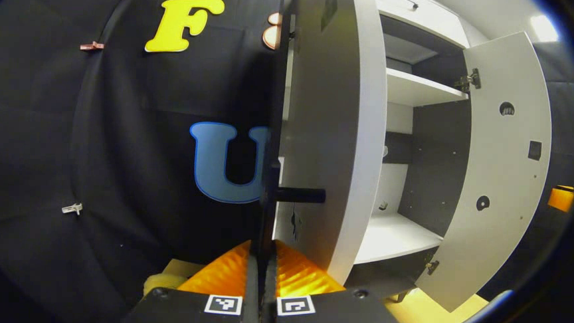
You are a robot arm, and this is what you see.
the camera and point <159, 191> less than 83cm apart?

Yes.

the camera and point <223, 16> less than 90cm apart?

Yes.

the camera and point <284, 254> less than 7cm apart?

No.

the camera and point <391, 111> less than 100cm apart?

Yes.

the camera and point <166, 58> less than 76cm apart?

Yes.

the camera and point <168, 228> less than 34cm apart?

No.

